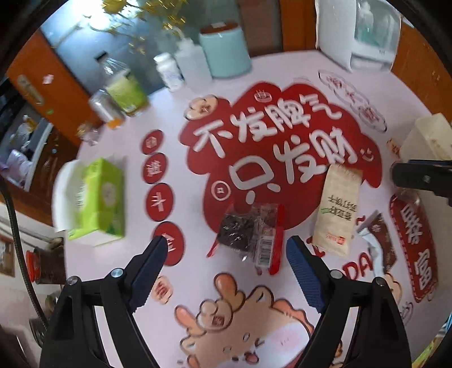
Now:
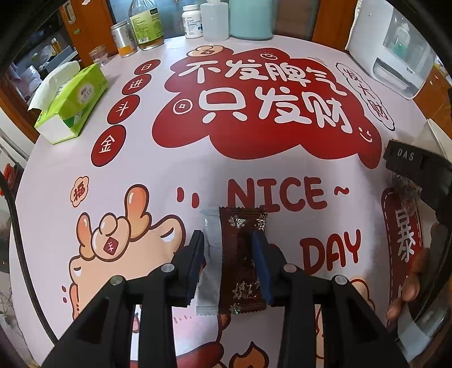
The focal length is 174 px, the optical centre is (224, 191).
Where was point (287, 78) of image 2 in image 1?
[291, 123]
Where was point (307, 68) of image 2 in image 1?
[300, 98]
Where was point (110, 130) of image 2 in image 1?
[161, 228]
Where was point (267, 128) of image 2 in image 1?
[298, 191]
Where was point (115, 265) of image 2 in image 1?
[227, 331]
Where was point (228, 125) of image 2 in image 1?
[269, 201]
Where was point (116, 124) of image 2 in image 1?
[163, 221]
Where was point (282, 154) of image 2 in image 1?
[316, 211]
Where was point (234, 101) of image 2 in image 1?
[263, 171]
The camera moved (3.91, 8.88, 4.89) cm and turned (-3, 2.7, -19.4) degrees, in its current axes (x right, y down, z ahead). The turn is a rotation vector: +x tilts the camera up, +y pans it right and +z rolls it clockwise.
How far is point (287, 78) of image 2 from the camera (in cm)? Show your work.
Match in image 1: (291, 123)
Lens distortion: too large to triangulate
Depth by eye ≈ 21.9 cm
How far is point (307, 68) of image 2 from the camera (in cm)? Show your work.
Match in image 1: (300, 98)
Lens distortion: too large to triangulate
Depth by eye ≈ 23.9 cm
